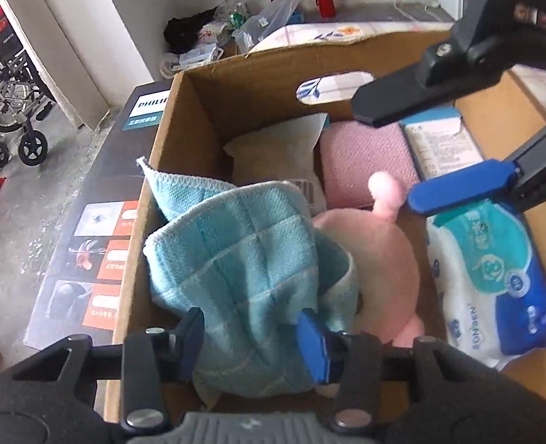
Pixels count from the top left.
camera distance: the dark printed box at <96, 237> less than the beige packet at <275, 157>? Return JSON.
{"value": false}
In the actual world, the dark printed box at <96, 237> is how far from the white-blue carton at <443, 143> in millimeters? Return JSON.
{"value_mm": 425}
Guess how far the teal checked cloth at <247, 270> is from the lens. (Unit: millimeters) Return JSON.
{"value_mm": 186}
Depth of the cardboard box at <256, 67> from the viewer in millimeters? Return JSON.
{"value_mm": 312}
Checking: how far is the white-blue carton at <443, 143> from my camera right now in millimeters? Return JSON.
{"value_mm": 300}
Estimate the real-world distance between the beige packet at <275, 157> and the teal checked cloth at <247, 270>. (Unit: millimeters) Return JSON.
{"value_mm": 159}
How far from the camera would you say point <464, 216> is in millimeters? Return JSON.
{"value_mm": 229}
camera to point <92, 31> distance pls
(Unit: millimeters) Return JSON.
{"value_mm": 1169}
